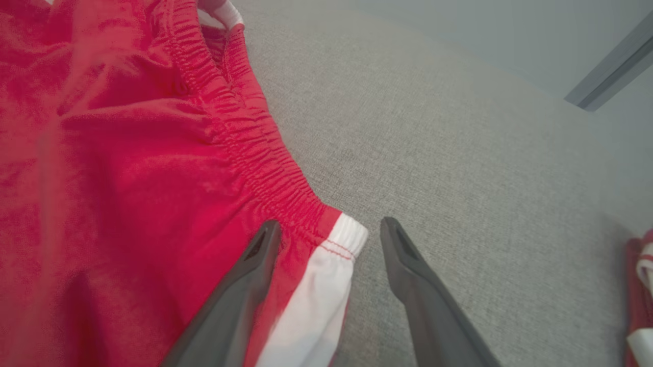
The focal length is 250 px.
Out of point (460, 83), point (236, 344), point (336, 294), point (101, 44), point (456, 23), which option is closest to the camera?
point (236, 344)

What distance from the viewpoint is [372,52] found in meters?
0.23

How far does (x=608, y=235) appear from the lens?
5.87 inches

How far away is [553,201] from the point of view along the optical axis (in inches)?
6.20

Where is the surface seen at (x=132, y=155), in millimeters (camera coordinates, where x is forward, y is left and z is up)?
(116, 91, 13)

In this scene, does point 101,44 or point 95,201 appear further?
point 101,44

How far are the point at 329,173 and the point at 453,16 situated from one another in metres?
0.50

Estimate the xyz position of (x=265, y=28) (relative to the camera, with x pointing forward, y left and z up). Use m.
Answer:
(0.225, 0.055, 0.139)

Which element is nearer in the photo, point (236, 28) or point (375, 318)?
point (375, 318)

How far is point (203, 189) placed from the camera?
0.12 meters

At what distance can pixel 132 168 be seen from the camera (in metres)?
0.11

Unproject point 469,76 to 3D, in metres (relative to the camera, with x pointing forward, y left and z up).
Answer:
(0.231, -0.133, 0.099)

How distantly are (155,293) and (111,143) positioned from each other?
7.3cm

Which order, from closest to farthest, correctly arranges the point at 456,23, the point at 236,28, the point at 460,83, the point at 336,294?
1. the point at 336,294
2. the point at 236,28
3. the point at 460,83
4. the point at 456,23

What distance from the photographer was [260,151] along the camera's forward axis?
12.8cm

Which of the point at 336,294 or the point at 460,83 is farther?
the point at 460,83

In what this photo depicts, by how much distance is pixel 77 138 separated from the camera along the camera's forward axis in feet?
0.36

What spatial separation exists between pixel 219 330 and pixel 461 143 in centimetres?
17.7

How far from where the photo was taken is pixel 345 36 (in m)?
0.24

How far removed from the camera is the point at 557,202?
158 mm

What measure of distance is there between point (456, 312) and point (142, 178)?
0.13 m

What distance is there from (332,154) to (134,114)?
0.340 feet

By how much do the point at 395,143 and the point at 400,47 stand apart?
13.4cm
